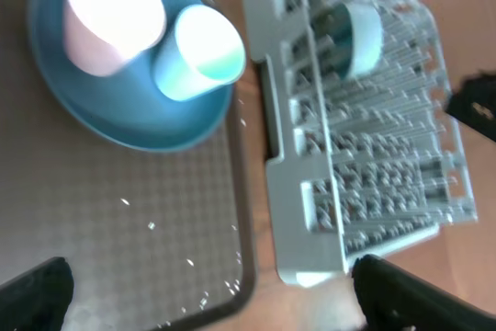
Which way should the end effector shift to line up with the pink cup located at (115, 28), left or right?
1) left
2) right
1
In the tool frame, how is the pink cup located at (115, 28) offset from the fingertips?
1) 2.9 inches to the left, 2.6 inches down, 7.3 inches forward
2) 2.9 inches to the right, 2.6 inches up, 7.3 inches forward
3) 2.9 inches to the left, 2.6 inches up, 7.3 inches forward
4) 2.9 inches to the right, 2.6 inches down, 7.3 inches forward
3
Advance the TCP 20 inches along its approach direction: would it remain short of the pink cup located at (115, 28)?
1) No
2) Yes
1
